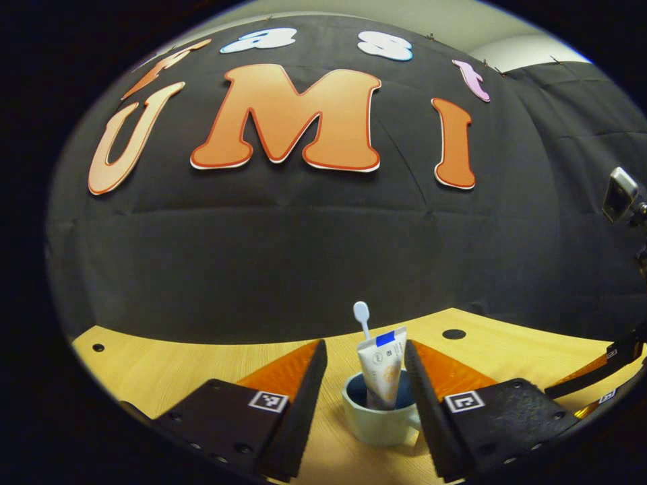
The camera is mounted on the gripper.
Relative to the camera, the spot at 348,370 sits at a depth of 33.5 cm.
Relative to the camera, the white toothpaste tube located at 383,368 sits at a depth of 12.5 cm.
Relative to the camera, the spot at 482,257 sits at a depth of 56.5 cm.
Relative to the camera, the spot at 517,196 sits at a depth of 55.7 cm.
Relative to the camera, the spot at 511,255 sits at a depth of 57.4 cm.
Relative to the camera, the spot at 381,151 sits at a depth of 42.7 cm.
